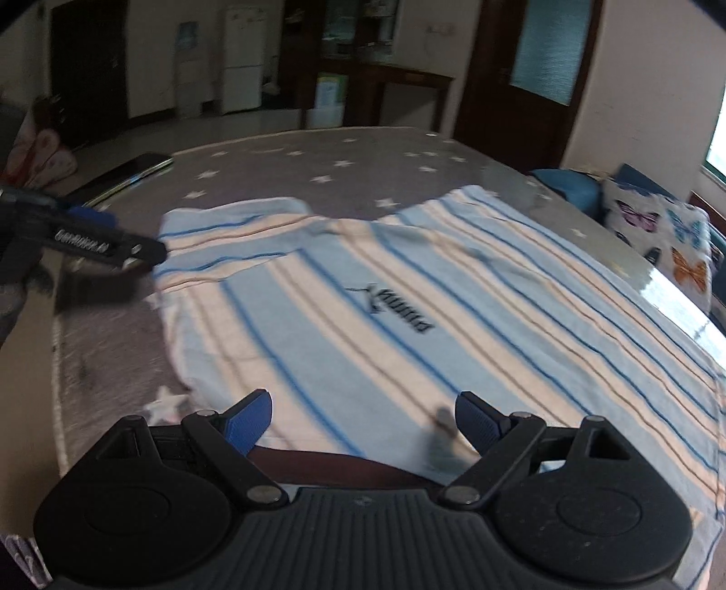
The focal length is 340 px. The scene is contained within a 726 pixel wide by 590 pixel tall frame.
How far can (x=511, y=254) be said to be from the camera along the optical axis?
29.5 cm

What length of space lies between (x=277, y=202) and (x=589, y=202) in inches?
53.72

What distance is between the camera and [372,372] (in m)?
0.18

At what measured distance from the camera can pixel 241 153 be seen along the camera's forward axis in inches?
16.50

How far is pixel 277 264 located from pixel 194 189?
0.19 metres

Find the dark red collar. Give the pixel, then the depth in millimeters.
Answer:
(345,465), 136 millimeters

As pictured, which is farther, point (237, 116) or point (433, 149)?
point (237, 116)

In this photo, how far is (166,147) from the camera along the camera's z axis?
7.723 feet

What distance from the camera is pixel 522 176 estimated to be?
1.740ft

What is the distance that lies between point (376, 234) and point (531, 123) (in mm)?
2212

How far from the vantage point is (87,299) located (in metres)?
0.19

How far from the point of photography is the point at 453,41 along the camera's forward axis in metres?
1.74

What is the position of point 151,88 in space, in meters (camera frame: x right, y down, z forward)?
(-2.553, -2.722, 2.725)

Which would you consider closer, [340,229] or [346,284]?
[346,284]

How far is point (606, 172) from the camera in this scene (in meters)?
1.37

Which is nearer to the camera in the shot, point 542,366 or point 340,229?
point 542,366

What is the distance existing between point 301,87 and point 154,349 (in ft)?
13.04

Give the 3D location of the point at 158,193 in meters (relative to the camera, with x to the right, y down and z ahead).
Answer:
(-0.236, -0.139, 0.314)
